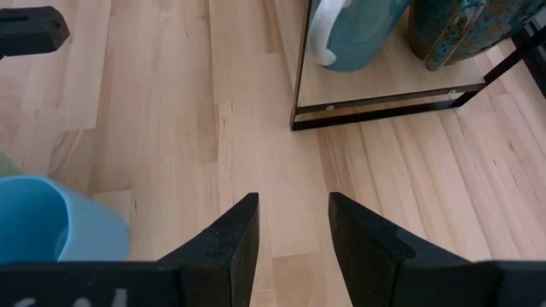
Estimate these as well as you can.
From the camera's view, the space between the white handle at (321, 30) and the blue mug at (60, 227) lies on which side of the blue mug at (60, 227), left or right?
Right.
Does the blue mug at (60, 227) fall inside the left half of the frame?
Yes.
